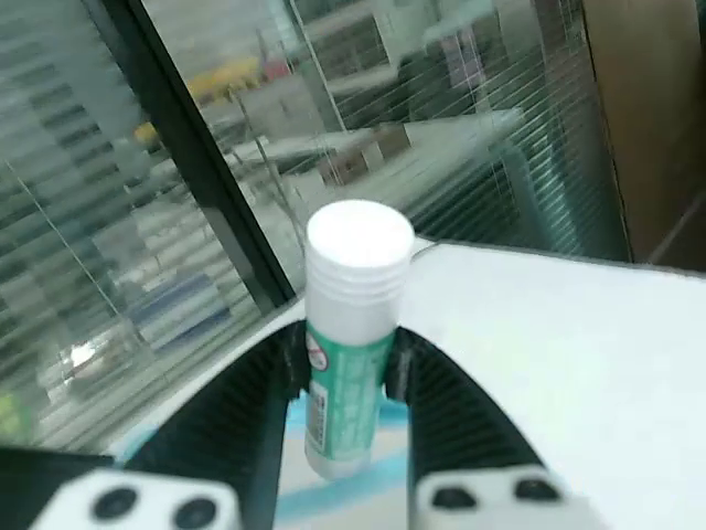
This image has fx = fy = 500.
Q1. How far does the camera sit from the spot at (619, 325), in mm? Leave out the unit.
A1. 403

Q2. Between the spot at (619, 325) and the spot at (545, 363), what's the distance, in mm? Leave out the unit.
A2. 69

Q3. The spot at (276, 279) vs the spot at (545, 363): is the first one nearer the camera? Answer yes or no.
A3. no

Q4. distance from camera to the spot at (114, 500), in mm? Leave out the unit.
A4. 73

Q5. Distance, the spot at (114, 500) to the spot at (212, 162), in mm? Leave out the unit.
A5. 638

